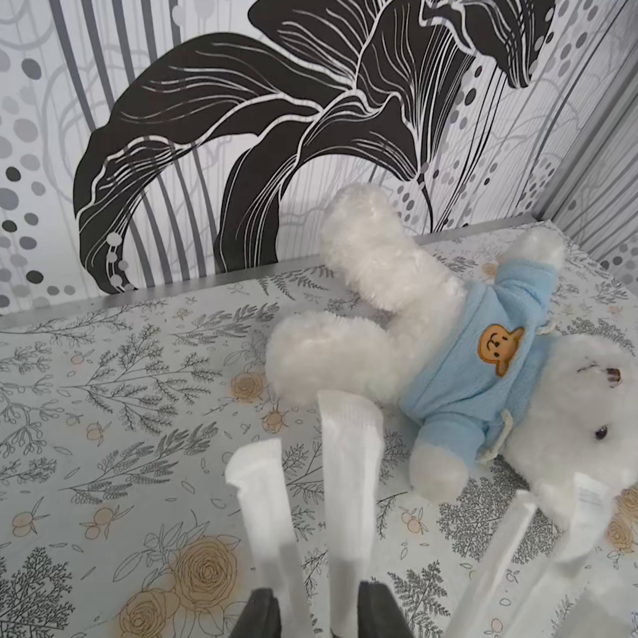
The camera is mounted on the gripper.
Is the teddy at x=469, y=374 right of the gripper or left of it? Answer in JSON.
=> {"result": "right"}
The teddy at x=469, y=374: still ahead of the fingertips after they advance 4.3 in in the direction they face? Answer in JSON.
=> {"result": true}
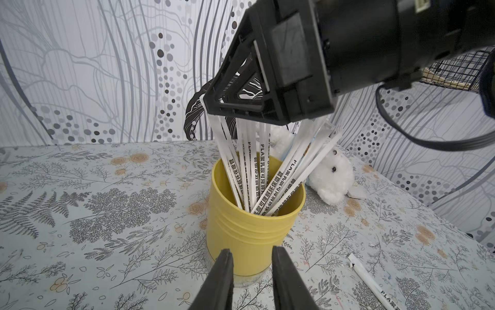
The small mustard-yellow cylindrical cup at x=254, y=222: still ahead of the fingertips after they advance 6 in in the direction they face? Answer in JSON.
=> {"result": false}
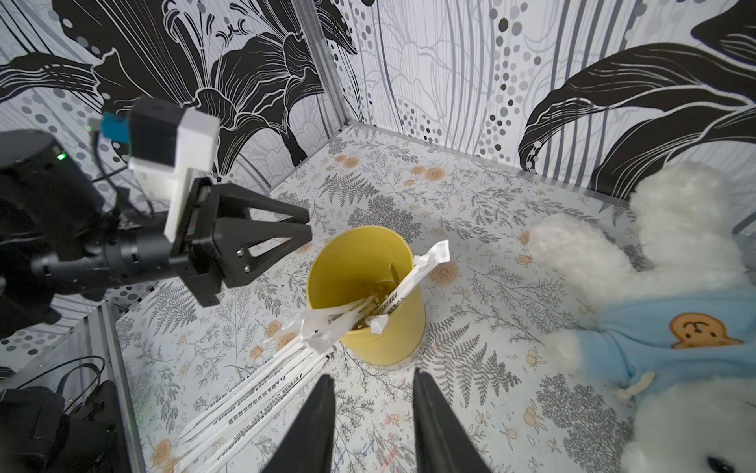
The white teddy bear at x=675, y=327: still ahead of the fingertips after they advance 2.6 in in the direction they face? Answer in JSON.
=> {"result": true}
